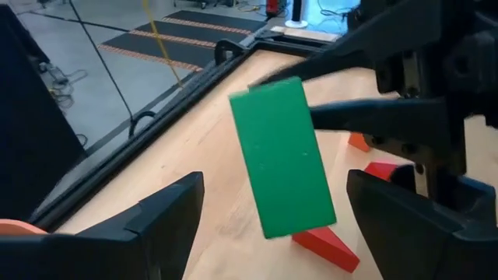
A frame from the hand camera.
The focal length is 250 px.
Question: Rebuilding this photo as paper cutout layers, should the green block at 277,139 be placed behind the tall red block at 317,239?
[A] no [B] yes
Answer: [A] no

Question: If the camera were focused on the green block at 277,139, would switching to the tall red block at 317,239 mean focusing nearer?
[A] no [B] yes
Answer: [A] no

